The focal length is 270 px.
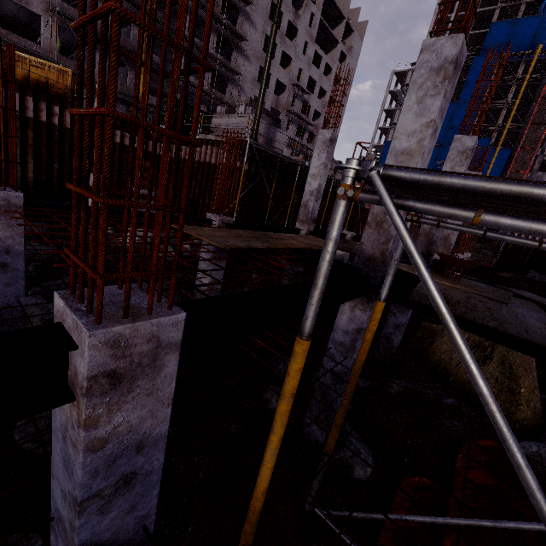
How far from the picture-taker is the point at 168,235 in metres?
1.85

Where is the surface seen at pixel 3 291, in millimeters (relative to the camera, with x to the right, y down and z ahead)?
(-4945, 337, 5016)

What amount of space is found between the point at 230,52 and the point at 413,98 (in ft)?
142

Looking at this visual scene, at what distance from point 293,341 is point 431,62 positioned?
273 inches

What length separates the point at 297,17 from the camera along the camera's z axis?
1674 inches

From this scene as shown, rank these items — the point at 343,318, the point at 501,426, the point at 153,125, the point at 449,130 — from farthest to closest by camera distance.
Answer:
the point at 449,130
the point at 343,318
the point at 153,125
the point at 501,426

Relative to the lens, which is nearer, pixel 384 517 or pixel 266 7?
pixel 384 517

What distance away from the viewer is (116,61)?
1.21 meters

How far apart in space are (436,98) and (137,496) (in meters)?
6.54

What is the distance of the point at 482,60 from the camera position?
52.1m

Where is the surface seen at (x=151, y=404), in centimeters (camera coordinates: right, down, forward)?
(-87, 95, 196)

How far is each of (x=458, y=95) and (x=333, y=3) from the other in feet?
108

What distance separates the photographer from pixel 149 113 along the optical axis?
1239 inches

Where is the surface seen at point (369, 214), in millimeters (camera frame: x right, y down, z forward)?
(1920, -1159, 5414)

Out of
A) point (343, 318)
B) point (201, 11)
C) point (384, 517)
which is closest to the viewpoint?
point (384, 517)

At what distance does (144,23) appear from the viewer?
122cm

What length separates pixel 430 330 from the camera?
540 inches

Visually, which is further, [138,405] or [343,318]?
[343,318]

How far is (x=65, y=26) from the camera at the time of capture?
79.0 ft

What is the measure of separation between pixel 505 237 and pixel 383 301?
112cm

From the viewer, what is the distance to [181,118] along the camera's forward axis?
165cm

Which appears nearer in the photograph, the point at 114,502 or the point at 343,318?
the point at 114,502

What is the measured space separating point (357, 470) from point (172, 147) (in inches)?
747
